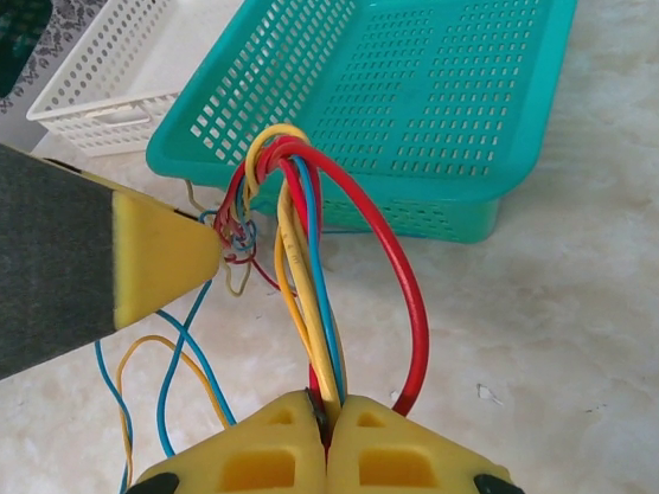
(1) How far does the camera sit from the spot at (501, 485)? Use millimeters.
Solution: 61 millimeters or so.
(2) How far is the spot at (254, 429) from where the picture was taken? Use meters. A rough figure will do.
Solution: Looks like 0.08 meters.
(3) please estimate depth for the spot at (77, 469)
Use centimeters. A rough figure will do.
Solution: It's about 34 centimeters away.
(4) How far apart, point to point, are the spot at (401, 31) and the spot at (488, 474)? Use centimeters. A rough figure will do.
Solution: I'd say 47 centimeters.
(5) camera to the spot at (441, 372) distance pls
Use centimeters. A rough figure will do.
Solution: 28 centimeters or so.
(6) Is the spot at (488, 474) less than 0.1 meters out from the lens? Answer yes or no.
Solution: Yes
